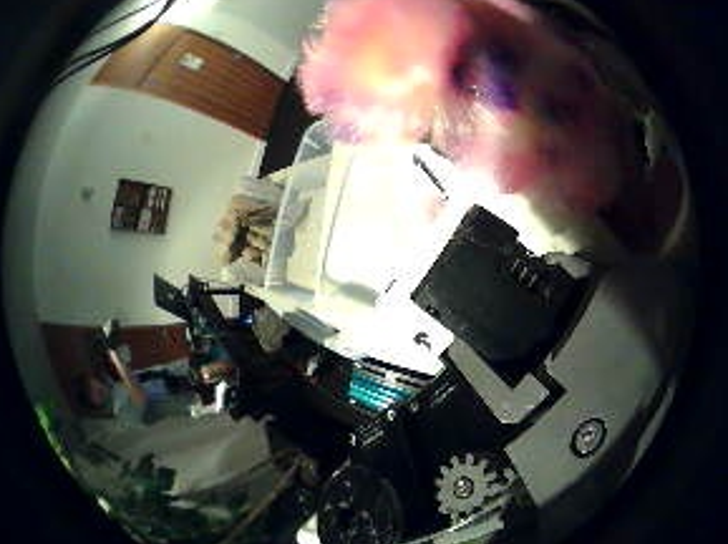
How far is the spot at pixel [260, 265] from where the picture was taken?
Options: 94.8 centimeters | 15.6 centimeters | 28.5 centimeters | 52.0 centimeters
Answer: 94.8 centimeters
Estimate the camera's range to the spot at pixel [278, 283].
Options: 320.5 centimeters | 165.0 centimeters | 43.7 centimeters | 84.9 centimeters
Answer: 43.7 centimeters
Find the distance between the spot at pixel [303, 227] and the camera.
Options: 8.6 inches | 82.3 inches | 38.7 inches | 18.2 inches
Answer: 18.2 inches
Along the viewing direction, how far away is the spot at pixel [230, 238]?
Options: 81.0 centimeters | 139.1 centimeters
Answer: 81.0 centimeters
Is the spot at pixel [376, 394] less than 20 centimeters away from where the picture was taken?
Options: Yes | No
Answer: No
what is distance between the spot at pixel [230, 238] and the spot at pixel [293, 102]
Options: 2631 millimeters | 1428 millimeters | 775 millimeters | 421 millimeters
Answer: 2631 millimeters
